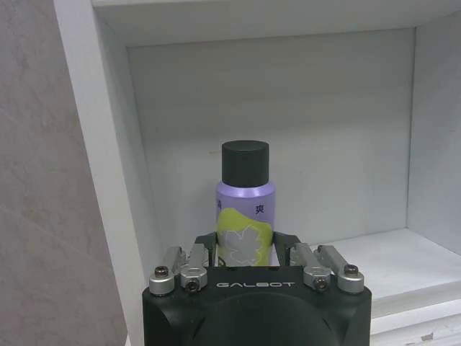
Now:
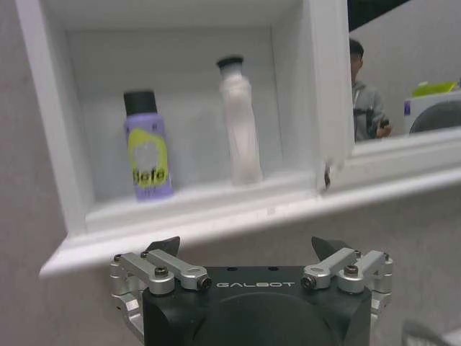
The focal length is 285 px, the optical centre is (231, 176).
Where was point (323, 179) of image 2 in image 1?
out of view
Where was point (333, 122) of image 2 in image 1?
out of view
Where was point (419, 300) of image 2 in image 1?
out of view
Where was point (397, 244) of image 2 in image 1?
out of view
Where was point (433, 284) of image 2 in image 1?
out of view
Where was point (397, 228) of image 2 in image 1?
out of view
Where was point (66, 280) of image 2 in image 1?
out of view
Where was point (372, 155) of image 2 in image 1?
out of view
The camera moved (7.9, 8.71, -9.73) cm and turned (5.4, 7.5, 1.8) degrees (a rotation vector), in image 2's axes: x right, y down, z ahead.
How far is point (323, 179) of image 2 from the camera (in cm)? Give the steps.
Match in image 1: out of view, so can't triangulate
Depth ≈ 32.9 cm
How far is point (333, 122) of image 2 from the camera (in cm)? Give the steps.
Match in image 1: out of view, so can't triangulate
Depth ≈ 32.1 cm
